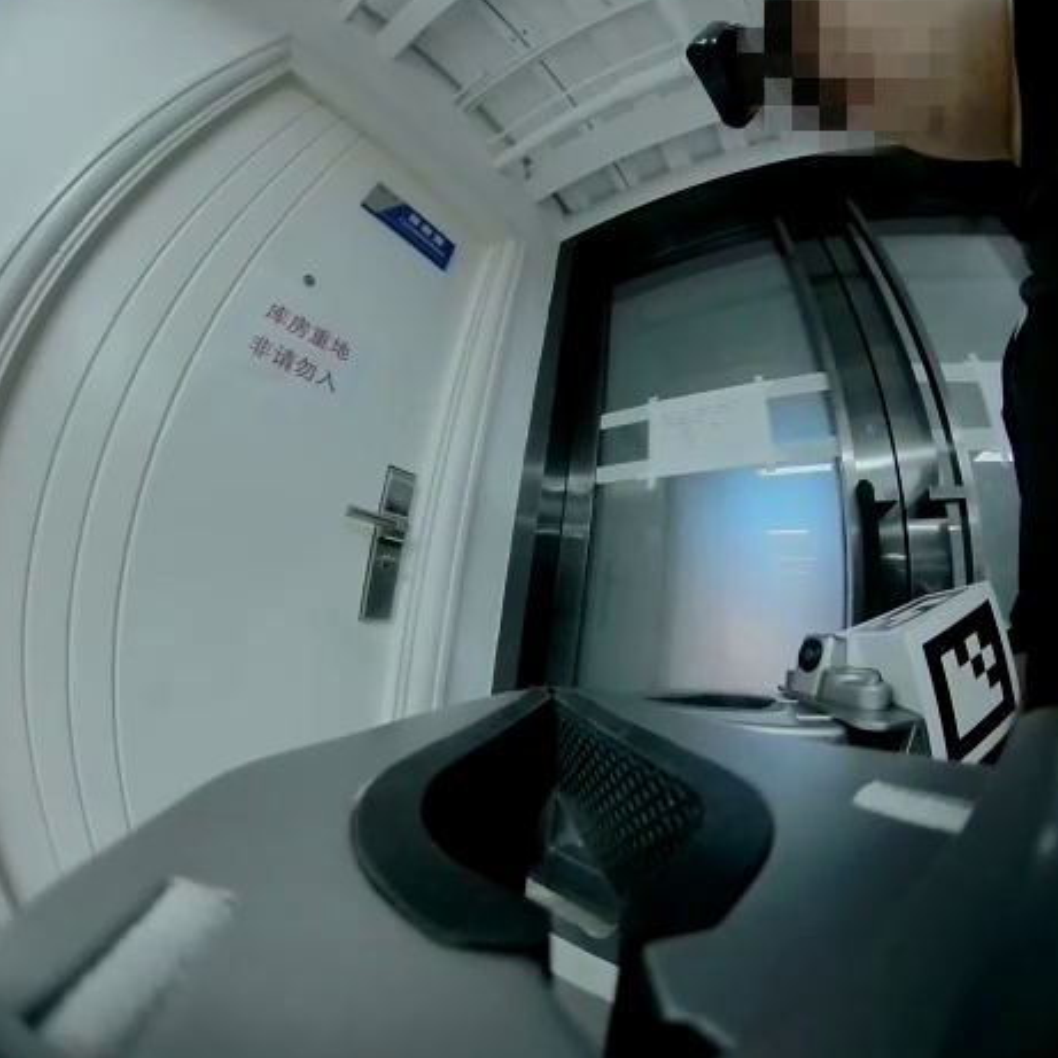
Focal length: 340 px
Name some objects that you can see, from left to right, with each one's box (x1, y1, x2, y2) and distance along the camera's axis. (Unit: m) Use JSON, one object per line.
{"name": "white paper sign", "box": [213, 269, 363, 406], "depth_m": 0.500}
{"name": "black framed glass door", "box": [498, 170, 985, 693], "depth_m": 0.783}
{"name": "white paper sign", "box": [649, 381, 773, 477], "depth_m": 0.831}

